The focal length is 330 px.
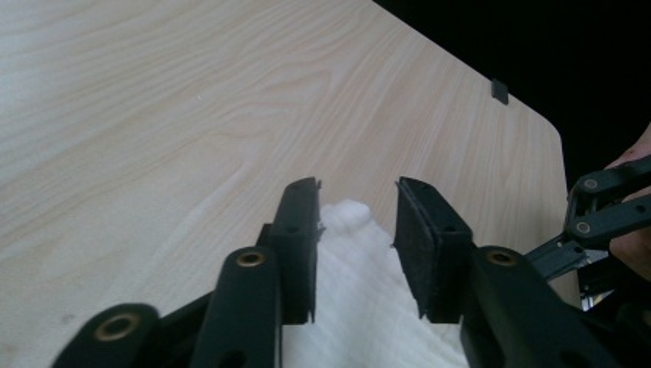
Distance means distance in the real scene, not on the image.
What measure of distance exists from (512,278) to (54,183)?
0.551ft

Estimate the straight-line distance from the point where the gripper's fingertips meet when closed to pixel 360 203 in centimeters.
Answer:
8.3

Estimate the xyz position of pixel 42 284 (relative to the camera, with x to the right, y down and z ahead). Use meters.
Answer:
(-0.101, 0.036, 0.117)

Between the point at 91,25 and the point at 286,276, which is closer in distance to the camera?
the point at 286,276

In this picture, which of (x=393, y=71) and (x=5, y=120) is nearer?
(x=5, y=120)

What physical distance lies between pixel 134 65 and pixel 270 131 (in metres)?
0.087

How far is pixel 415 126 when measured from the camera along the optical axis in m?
0.273

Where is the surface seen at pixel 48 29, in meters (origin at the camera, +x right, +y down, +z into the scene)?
(-0.155, -0.086, 0.184)

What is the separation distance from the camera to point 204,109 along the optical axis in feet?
0.641

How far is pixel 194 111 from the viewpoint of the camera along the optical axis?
191 millimetres

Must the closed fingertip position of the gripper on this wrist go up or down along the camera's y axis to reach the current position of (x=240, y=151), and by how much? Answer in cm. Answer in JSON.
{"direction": "up", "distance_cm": 2.6}

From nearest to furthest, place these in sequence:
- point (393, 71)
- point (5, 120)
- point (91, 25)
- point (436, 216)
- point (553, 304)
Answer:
point (553, 304)
point (436, 216)
point (5, 120)
point (91, 25)
point (393, 71)

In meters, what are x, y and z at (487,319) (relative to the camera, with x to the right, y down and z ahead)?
(0.030, 0.025, 0.062)

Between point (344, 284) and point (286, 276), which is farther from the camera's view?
point (344, 284)

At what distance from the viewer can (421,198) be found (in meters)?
0.090

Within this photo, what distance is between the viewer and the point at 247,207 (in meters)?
0.168

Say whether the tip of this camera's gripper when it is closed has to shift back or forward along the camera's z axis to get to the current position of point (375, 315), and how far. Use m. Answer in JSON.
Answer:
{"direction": "forward", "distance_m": 0.039}

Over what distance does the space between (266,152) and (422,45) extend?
275 millimetres

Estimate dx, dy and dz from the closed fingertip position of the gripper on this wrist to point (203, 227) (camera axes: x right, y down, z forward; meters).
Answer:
(-0.066, 0.012, 0.039)

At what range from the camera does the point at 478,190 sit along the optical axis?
254mm

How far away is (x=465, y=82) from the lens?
368 millimetres

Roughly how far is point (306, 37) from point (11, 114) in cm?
21.1

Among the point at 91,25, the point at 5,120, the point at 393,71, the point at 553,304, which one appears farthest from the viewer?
the point at 393,71

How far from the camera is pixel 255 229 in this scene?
162 millimetres

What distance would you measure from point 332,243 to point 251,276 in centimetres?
11.0

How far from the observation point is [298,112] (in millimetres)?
226

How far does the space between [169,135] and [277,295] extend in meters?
0.143
